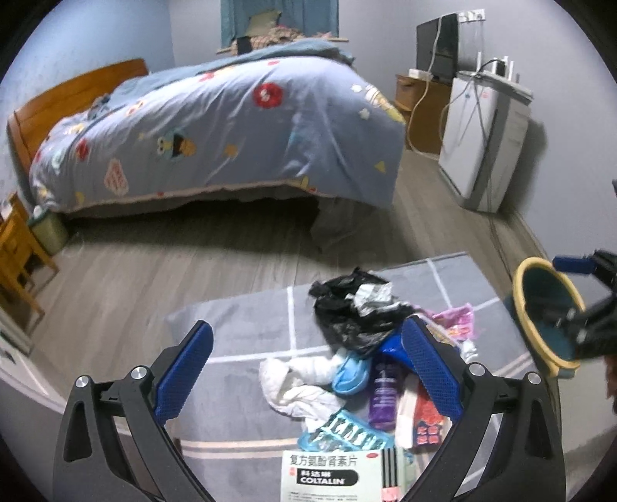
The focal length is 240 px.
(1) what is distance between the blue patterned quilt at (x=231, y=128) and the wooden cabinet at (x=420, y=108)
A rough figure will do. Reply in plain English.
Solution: The blue patterned quilt at (x=231, y=128) and the wooden cabinet at (x=420, y=108) sit about 121cm from each other.
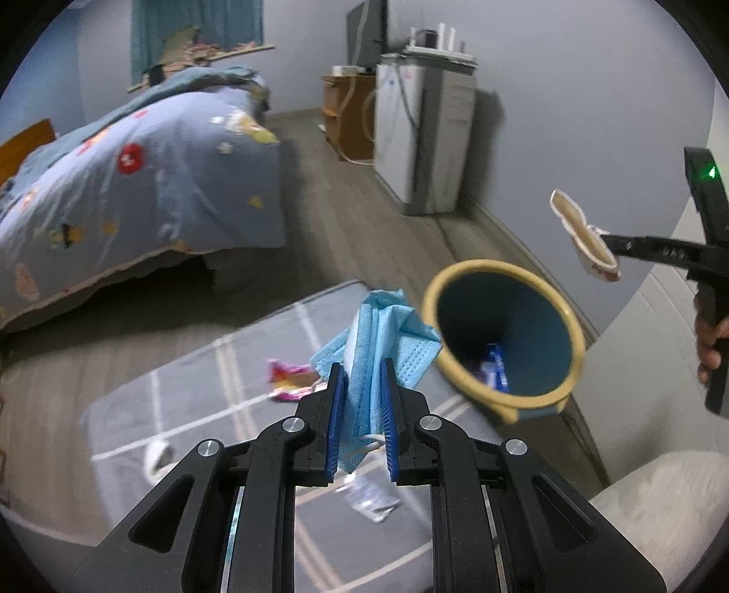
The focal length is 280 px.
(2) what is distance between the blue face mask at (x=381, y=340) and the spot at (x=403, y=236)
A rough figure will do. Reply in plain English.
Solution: The blue face mask at (x=381, y=340) and the spot at (x=403, y=236) sit about 86cm from each other.
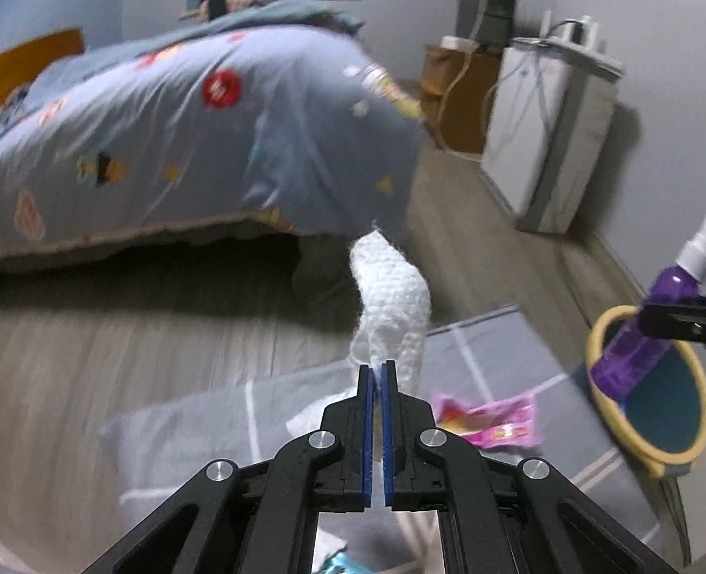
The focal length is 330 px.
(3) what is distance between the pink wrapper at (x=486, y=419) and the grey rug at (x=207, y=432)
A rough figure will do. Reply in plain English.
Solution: The pink wrapper at (x=486, y=419) and the grey rug at (x=207, y=432) sit about 28cm from each other.
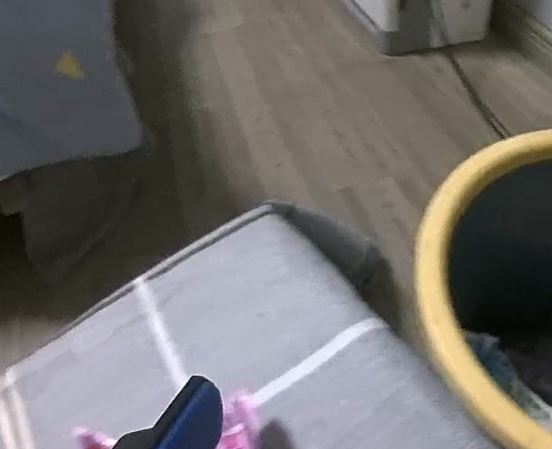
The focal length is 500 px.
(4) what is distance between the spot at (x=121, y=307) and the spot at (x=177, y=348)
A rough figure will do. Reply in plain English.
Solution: The spot at (x=121, y=307) and the spot at (x=177, y=348) sit about 5cm from each other.
